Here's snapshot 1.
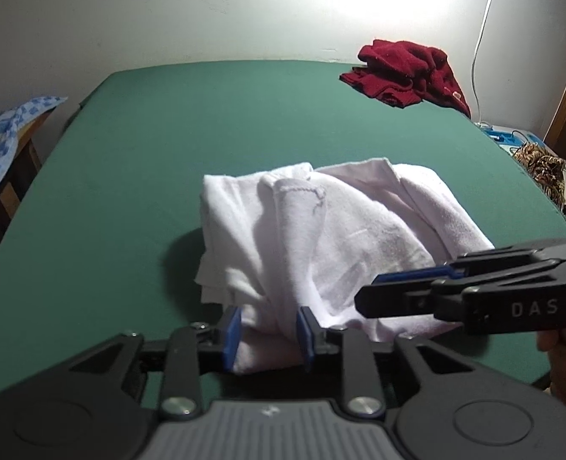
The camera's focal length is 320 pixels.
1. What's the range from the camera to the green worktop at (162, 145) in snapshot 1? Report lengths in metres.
Somewhere near 0.388 m.
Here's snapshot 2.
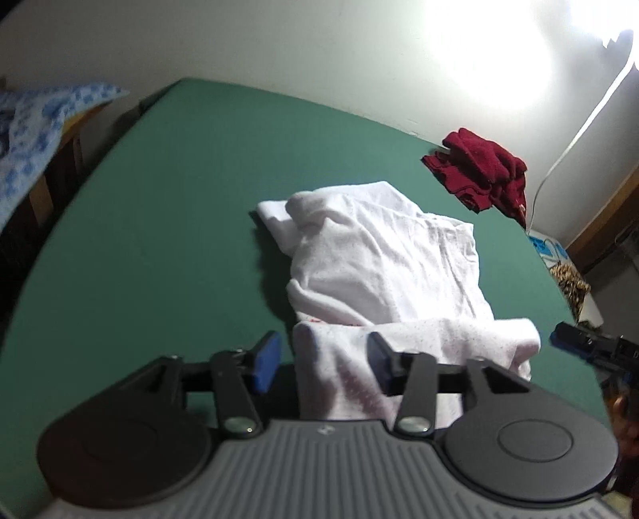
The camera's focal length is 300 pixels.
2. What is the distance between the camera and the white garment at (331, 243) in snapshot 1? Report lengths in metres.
Its depth is about 0.232 m.
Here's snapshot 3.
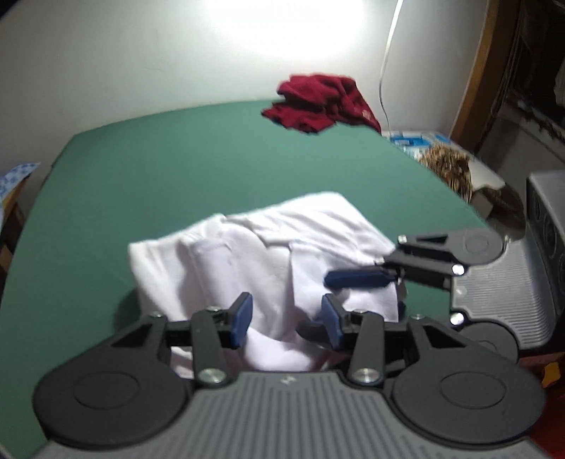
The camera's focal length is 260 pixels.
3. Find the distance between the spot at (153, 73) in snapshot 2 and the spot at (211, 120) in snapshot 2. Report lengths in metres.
Just about 0.285 m.
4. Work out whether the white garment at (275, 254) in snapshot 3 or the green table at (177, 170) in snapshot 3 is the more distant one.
The green table is farther.
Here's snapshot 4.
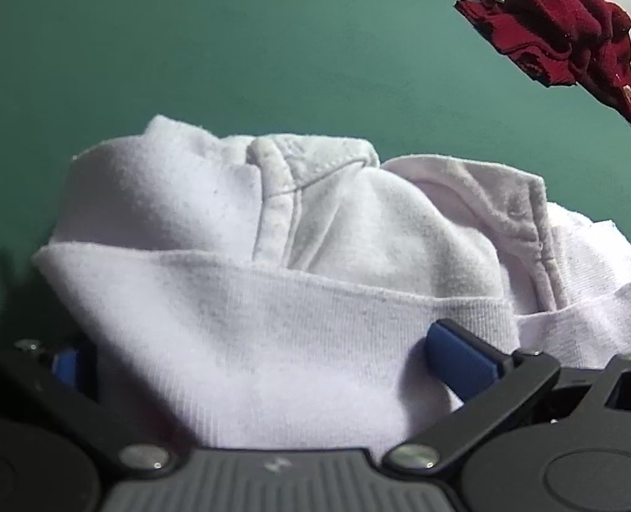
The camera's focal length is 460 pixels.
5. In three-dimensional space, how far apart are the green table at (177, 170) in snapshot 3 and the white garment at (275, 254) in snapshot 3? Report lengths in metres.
I'd say 0.279 m.
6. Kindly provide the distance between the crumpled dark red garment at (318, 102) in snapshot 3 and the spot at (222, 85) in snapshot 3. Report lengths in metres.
They're about 0.295 m apart.
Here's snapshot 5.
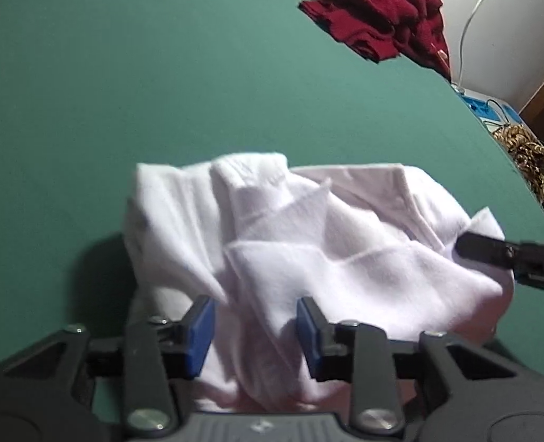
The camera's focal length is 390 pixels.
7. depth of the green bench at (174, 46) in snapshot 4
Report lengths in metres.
0.263 m.
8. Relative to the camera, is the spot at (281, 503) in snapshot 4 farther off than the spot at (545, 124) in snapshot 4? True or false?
False
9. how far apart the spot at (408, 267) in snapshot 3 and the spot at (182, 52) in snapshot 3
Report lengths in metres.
0.717 m
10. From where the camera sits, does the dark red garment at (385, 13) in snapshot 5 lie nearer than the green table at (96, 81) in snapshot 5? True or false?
False
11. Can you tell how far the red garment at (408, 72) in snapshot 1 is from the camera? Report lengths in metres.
Maybe 0.561 m.
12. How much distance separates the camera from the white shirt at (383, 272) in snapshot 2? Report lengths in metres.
Around 0.261 m.
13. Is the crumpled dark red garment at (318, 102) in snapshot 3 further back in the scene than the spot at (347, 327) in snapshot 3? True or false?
True
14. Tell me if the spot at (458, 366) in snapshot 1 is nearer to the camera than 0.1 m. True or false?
True
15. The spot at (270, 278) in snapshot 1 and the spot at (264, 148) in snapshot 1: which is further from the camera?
the spot at (264, 148) in snapshot 1
